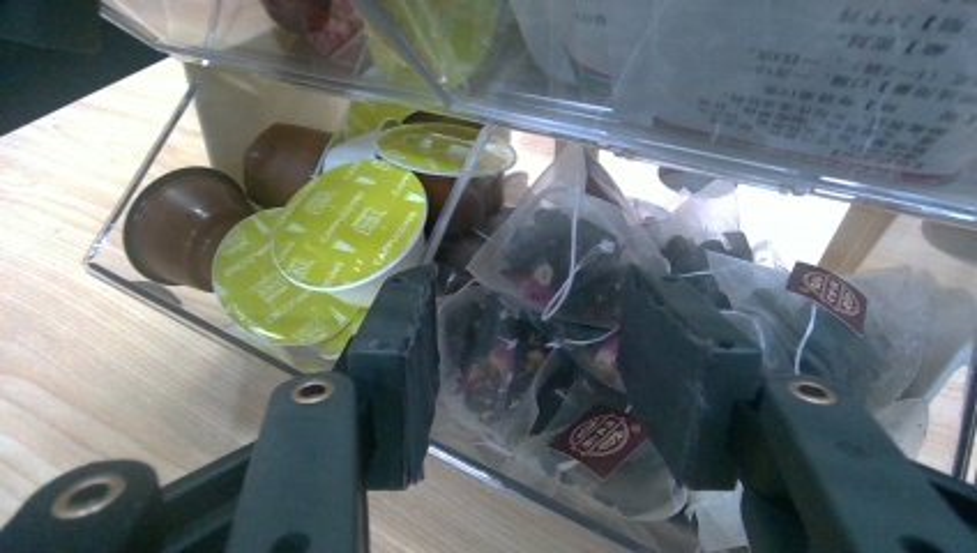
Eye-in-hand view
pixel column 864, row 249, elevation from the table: 1.9 in.
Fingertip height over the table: 4.4 in.
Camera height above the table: 7.7 in.
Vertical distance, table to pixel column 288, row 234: 3.6 in.
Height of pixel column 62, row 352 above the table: 0.0 in.
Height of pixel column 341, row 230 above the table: 3.7 in.
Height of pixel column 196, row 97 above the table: 4.4 in.
